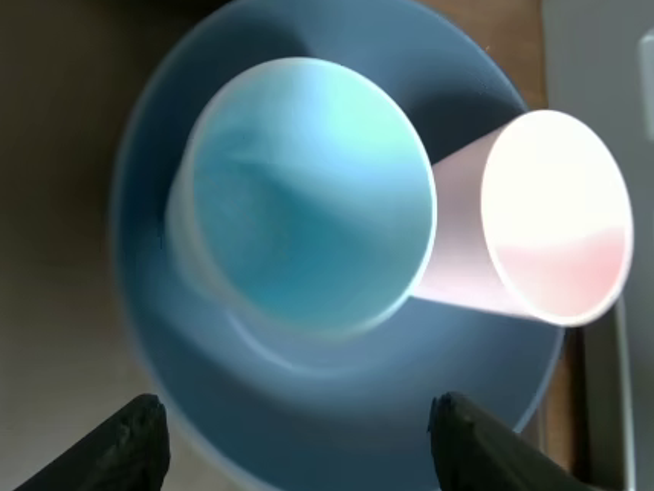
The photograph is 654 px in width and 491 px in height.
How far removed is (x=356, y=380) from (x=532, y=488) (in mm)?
172

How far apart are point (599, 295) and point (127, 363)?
17.8cm

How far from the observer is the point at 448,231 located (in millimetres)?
178

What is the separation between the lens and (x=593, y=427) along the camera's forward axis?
29.6cm

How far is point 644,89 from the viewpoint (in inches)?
10.81

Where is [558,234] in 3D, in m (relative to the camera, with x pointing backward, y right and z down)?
(-0.207, 0.094, -0.004)

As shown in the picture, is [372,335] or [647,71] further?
[647,71]

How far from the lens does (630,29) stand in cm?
28.4

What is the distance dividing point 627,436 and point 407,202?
208 millimetres

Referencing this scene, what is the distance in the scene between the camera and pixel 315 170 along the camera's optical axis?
18.5 centimetres

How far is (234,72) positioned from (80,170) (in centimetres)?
7.0

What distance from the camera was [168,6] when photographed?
20.8 cm

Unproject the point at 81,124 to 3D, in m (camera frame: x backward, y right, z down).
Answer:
(-0.186, -0.095, -0.047)

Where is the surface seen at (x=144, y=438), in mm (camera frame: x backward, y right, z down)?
(-81, -31, 32)

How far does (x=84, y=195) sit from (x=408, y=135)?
4.83 inches

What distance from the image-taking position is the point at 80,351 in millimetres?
178

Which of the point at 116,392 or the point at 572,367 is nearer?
the point at 116,392

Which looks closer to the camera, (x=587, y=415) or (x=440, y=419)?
(x=440, y=419)

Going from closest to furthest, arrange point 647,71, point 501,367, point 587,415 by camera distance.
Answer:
1. point 501,367
2. point 647,71
3. point 587,415

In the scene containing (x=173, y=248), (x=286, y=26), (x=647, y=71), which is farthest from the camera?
(x=647, y=71)

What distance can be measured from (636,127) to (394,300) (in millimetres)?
218

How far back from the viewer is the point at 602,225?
7.83 inches

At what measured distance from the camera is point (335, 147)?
170mm
